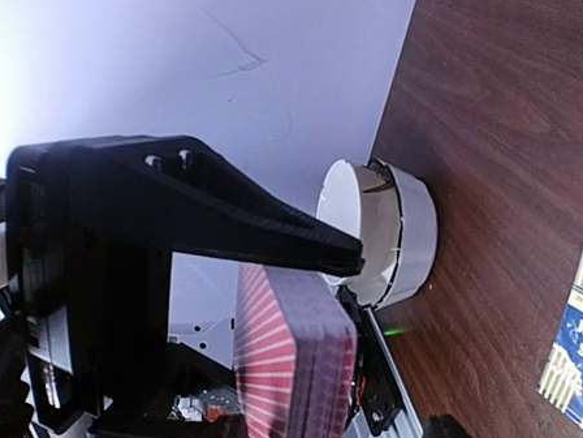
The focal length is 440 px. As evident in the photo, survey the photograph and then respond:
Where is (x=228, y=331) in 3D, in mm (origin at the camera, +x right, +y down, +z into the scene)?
(-63, 111, 426)

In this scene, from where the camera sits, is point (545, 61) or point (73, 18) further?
point (73, 18)

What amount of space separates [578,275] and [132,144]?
214 millimetres

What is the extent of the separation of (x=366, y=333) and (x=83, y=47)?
1.539 feet

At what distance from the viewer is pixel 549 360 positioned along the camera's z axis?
0.678 feet

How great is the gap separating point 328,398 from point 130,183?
6.9 cm

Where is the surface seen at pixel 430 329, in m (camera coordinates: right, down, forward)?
(0.121, 0.098, 0.369)

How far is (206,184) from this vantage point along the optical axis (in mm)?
148

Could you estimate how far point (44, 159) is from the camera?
4.16 inches

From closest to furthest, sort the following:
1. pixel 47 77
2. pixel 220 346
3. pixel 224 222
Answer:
pixel 224 222
pixel 220 346
pixel 47 77

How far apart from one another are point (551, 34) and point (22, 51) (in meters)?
0.555

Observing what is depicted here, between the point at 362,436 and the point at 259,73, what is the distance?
44.5 centimetres

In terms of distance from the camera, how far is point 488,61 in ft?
1.005

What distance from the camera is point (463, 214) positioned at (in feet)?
1.094

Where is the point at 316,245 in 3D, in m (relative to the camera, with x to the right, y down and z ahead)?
(0.007, 0.007, 0.115)

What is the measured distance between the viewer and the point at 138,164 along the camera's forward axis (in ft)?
0.359

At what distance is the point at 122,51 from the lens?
475 millimetres

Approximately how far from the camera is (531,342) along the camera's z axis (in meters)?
0.247

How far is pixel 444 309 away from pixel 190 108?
37.4 centimetres

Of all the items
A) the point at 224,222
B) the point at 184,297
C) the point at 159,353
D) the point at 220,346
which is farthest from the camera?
the point at 184,297

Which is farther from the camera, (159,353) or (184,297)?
(184,297)

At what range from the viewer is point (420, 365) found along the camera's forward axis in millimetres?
376
